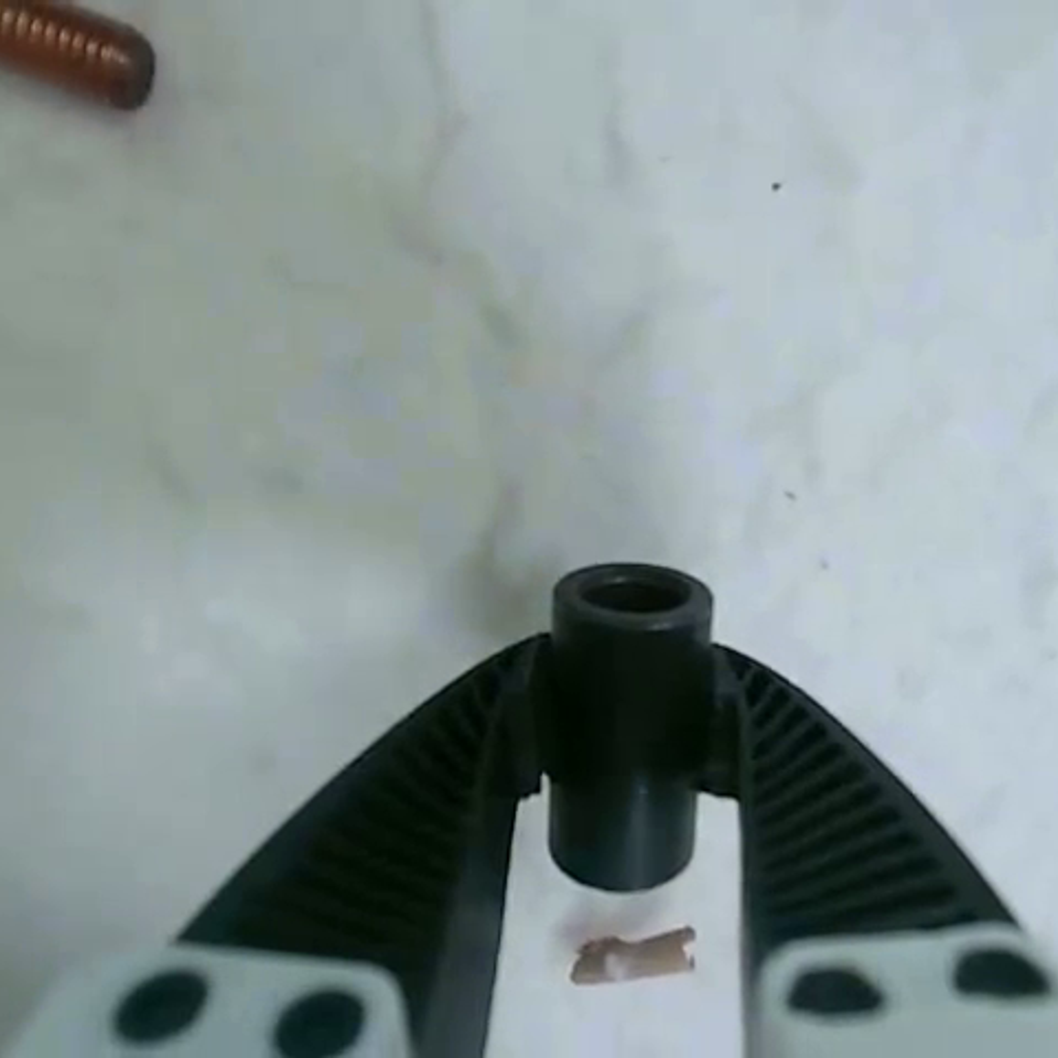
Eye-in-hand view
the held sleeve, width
0.7 inches
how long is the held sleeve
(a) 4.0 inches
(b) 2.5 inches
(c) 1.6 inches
c
